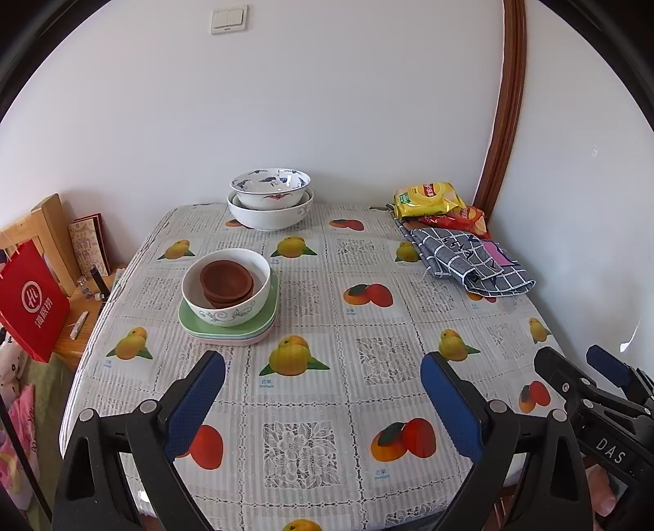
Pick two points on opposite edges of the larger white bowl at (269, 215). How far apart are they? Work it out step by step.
Physical size ≈ 17.2 cm
Edges: (230, 212), (311, 208)
Size in pixels = √((311 − 230)² + (212 − 208)²) = 81 px
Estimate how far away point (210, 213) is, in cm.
59.2
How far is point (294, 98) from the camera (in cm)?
49.7
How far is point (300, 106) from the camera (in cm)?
51.4
